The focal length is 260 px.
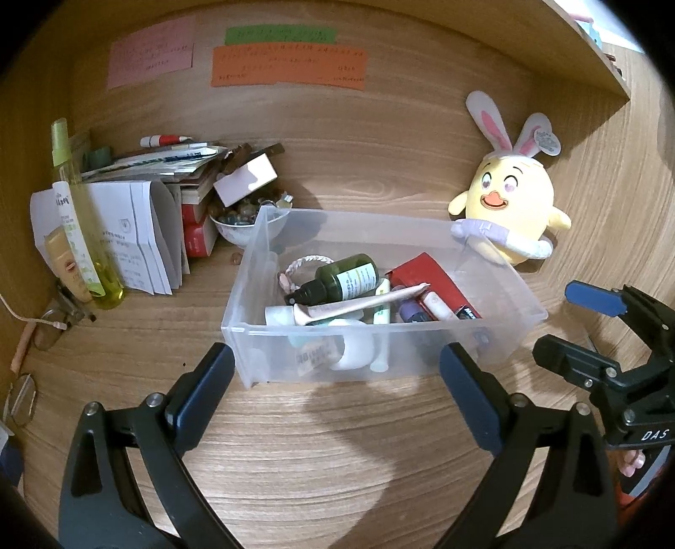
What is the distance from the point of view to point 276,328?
0.14m

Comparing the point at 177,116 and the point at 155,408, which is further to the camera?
the point at 177,116

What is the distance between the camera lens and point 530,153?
0.29 metres

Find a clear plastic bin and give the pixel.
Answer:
(253, 270)

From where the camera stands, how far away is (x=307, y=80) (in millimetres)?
271

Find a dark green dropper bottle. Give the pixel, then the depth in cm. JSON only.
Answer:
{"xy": [337, 281], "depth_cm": 22.9}

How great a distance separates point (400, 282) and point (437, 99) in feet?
0.94

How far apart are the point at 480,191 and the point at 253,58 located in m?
0.37

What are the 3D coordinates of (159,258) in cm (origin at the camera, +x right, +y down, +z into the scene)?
(-17.5, -1.4, 21.2)

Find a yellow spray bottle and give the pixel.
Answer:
[80, 227]

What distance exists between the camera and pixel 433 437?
160 mm

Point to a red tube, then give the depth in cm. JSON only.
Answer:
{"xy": [439, 283], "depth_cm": 26.5}

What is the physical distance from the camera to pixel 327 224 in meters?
0.27

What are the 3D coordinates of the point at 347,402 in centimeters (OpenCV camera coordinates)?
(0.8, 10.1, 18.4)

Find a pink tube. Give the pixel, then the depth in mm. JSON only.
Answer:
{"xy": [354, 305], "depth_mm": 213}

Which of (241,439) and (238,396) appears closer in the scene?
(241,439)

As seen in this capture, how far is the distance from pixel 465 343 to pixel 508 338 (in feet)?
0.17

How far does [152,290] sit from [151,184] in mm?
122

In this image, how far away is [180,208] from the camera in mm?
239

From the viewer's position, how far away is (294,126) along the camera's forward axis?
30.9 cm

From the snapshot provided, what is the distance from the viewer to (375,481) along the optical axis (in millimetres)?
133

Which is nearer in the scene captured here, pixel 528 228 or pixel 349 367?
pixel 349 367
